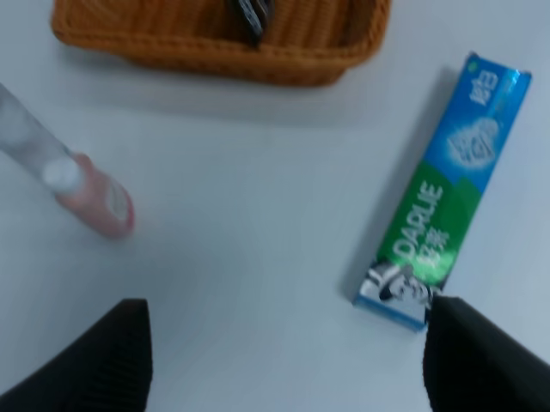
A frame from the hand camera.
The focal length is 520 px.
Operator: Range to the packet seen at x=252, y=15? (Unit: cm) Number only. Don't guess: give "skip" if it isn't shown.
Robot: 41.7
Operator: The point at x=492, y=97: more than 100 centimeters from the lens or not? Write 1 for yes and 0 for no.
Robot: 0
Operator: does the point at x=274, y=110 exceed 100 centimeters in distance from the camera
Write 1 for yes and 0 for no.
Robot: 0
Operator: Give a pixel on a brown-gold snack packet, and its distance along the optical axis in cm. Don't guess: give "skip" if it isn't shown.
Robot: skip
